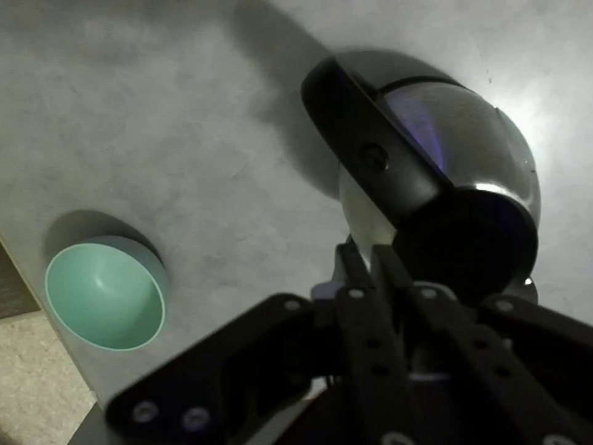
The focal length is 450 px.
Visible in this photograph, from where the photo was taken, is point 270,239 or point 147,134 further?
point 270,239

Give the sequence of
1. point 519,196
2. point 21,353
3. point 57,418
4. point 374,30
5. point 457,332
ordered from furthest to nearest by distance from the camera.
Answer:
point 57,418 → point 21,353 → point 374,30 → point 519,196 → point 457,332

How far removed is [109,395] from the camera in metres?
0.696

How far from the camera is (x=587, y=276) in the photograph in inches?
20.57

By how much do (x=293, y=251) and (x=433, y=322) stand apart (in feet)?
1.461

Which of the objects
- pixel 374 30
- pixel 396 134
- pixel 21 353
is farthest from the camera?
pixel 21 353

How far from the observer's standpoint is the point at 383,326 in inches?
4.13

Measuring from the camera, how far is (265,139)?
0.502 m

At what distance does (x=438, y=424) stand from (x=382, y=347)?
0.018 m

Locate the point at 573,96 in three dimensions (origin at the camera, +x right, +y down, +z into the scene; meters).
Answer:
(0.269, -0.123, 0.447)

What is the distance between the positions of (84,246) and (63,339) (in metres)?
0.209

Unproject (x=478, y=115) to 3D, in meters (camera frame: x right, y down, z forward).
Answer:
(0.128, -0.075, 0.322)

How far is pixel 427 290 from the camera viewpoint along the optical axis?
131mm

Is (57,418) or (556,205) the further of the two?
(57,418)

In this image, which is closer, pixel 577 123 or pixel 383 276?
pixel 383 276

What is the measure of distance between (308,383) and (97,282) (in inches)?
21.00

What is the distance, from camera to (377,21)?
440 millimetres

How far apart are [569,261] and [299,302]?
0.501 meters

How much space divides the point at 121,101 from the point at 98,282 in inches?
9.40

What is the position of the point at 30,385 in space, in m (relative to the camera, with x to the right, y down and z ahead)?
(-1.123, 0.688, 1.887)

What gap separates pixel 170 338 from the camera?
0.636 metres

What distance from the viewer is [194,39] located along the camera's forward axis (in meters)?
0.468

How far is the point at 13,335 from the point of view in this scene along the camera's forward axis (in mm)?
1774
